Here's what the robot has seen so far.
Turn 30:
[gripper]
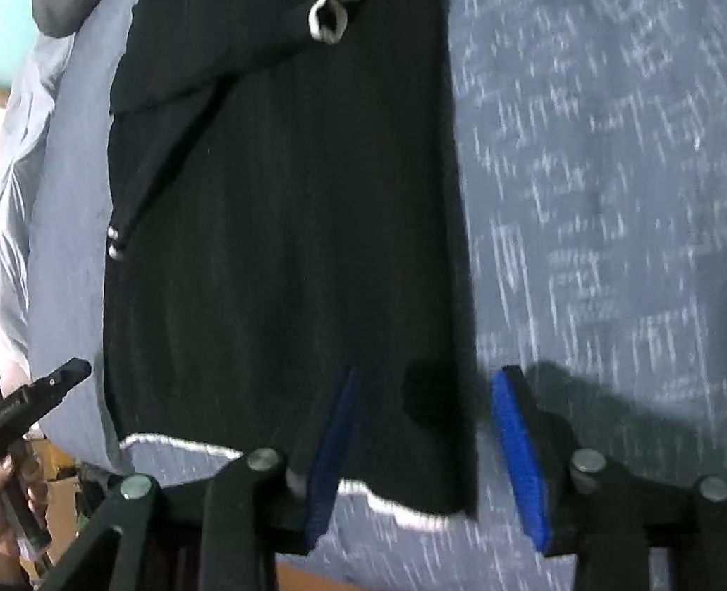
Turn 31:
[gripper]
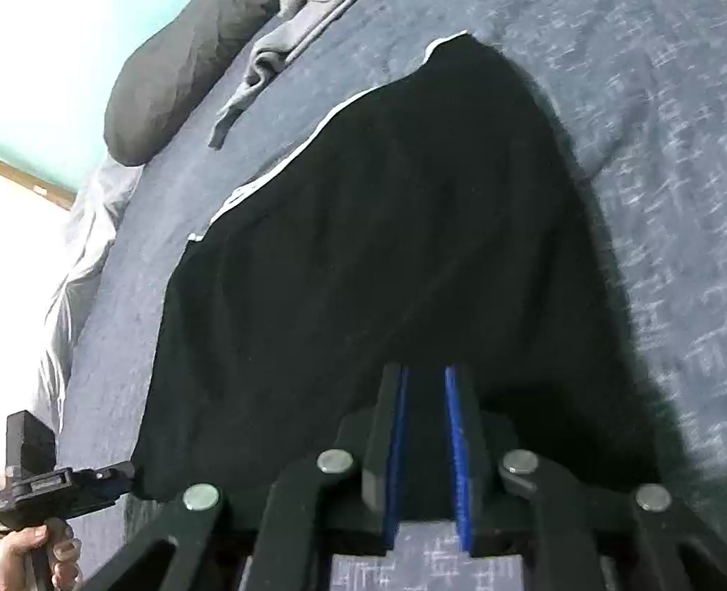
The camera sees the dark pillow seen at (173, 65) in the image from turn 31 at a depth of 36.8 in.
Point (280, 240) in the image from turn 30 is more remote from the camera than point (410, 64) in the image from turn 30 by 1.9 in.
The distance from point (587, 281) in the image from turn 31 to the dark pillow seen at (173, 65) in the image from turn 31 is 44.9 in.
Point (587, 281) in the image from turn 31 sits 6.2 in from the camera.
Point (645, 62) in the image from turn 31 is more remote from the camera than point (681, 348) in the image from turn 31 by 1.8 in.
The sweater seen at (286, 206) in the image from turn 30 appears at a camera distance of 8.6 in.
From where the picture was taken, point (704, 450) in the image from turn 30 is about 3.6 in away.
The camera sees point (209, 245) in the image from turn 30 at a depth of 10.7 in.
